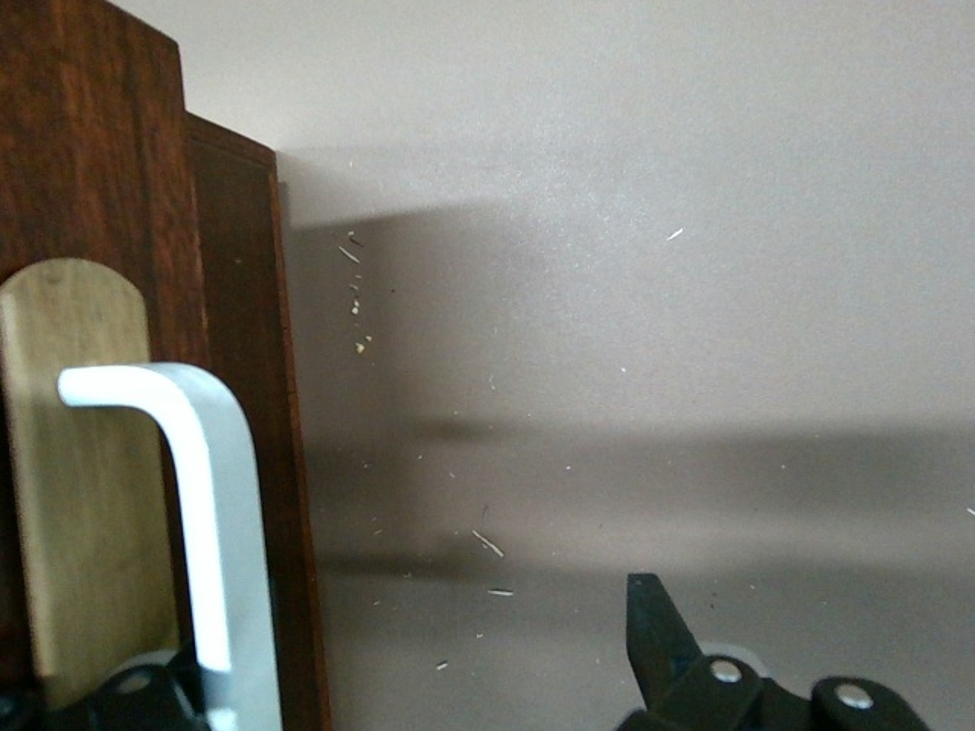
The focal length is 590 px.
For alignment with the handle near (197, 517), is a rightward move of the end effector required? no
